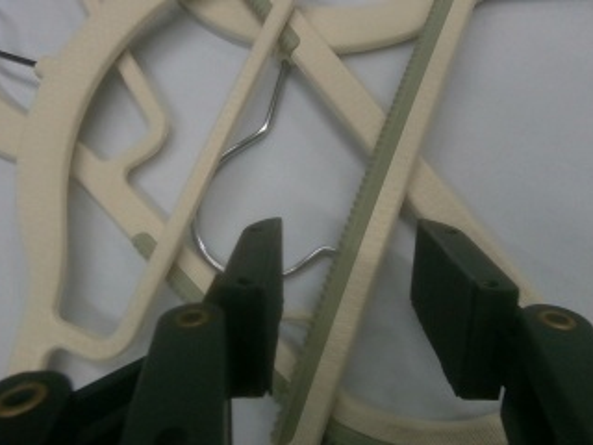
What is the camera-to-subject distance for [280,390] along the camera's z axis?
0.11m

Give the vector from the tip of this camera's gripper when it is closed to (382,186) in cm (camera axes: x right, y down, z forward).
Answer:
(1.2, -1.7, 0.6)

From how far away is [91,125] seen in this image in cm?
14.6

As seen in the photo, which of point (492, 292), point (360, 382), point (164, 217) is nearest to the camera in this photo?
point (492, 292)

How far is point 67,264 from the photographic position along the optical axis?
0.13 m

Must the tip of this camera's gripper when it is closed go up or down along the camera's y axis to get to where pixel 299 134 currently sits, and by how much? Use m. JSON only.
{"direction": "up", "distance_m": 0.036}

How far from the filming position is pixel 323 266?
0.396 feet

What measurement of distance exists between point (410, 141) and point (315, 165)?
0.100 ft

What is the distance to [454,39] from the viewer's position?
13.3cm

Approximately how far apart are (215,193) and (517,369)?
0.322ft

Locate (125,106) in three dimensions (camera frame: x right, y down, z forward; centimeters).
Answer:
(-6.2, -4.2, 14.7)

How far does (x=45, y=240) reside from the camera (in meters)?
0.13

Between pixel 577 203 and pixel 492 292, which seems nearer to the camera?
pixel 492 292

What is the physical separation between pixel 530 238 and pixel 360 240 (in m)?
0.05

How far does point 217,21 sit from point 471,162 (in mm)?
105

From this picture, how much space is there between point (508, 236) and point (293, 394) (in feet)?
0.25

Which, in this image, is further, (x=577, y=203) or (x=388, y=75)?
(x=388, y=75)

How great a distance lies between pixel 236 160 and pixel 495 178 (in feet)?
0.27

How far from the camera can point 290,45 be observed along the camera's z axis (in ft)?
0.46

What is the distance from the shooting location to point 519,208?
0.12 m

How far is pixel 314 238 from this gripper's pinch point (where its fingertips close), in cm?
1.4

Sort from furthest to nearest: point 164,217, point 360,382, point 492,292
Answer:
point 164,217 > point 360,382 > point 492,292

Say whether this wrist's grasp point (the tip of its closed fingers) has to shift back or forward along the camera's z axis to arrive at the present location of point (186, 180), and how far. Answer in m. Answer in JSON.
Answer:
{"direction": "forward", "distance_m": 0.022}

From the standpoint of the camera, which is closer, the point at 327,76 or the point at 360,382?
the point at 360,382

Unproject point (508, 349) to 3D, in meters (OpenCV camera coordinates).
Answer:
(0.037, 0.022, 0.068)

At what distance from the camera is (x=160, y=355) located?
0.193ft

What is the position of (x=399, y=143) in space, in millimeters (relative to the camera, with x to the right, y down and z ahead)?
(31, -24, 121)
